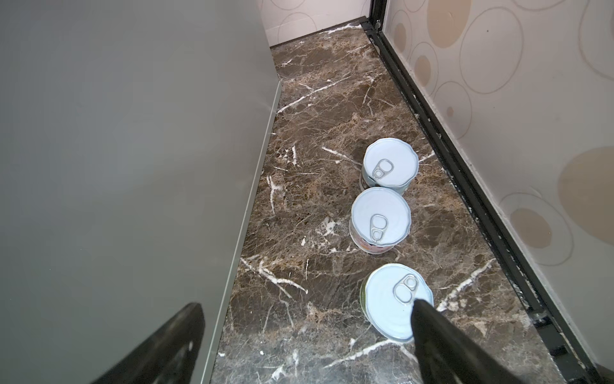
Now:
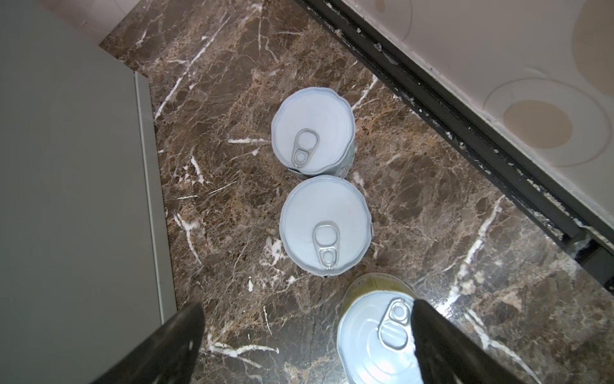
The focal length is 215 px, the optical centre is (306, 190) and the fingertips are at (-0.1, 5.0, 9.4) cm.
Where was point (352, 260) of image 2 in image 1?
[391, 243]
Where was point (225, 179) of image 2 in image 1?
[310, 169]
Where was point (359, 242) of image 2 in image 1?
[398, 234]
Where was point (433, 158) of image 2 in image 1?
[455, 216]
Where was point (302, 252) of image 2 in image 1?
[361, 225]
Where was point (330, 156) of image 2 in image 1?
[397, 180]
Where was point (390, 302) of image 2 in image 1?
[406, 275]
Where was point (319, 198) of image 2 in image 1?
[382, 200]
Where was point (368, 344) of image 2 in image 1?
[384, 295]
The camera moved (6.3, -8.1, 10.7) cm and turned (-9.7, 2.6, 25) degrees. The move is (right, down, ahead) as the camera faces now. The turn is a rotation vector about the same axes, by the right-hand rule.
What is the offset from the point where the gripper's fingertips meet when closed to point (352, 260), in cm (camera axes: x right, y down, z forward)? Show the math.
Same point in image 1: (391, 243)
Lens distortion: small
Corrected for the turn = (391, 243) rotated by (9.7, -2.6, -25) degrees = (385, 169)
Disparity in y = 169 - 260 = -91 px
Pixels from centre = 169 - 190 = -21 px
Depth = (focal length · move down - pixels from centre · move ahead) / disparity = (215 · (-8.1) - (-21) · 10.7) / (-91) = (-1741.5 - (-224.7)) / (-91) = -1516.8 / (-91) = 16.7 cm
Right of the camera ≈ 3.6 cm
Down from the camera ≈ 5.1 cm
Offset = (right, down, depth) - fingertips = (3.6, 5.1, 16.7) - (-0.1, 5.0, 9.4) = (3.7, 0.1, 7.3) cm
If I closed now, would that point be between the fingertips? no
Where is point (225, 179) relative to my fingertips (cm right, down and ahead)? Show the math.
Same point in image 1: (310, 169)
Lens distortion: small
Corrected for the turn = (310, 169) rotated by (9.7, -2.6, -25) degrees = (283, 135)
Disparity in x = 283 - 225 = 58 px
Pixels from centre = 283 - 306 = -23 px
Depth = (focal length · move right - pixels from centre · move ahead) / disparity = (215 · 6.3 - (-23) · 10.7) / 58 = (1354.5 - (-246.1)) / 58 = 1600.6 / 58 = 27.6 cm
Right of the camera ≈ -10.5 cm
Down from the camera ≈ -1.3 cm
Offset = (right, down, depth) - fingertips = (-10.5, -1.3, 27.6) - (-0.1, 5.0, 9.4) = (-10.4, -6.3, 18.2) cm
If I closed now, would that point be between the fingertips? no
